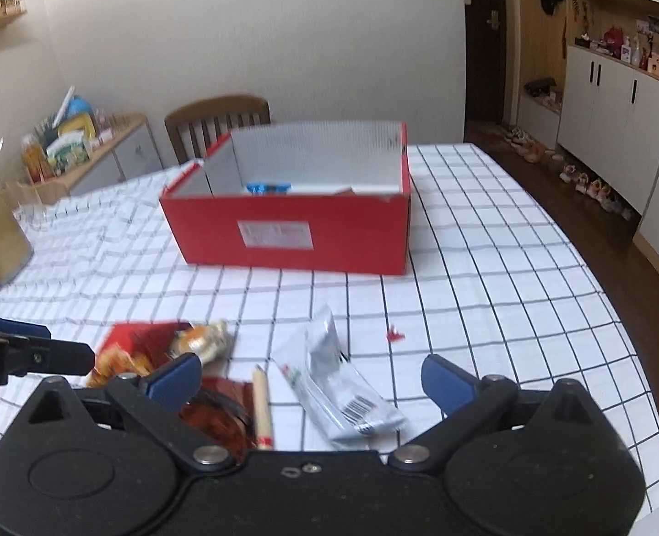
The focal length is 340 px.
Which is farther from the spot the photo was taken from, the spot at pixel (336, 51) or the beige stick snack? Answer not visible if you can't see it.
The spot at pixel (336, 51).
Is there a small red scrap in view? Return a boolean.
True
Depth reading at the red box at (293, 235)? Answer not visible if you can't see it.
35.4 cm.
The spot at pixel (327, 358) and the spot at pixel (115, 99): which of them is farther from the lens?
The spot at pixel (115, 99).
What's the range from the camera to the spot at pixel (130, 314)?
36.5 cm.
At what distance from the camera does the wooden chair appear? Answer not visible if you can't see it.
117.9 cm.
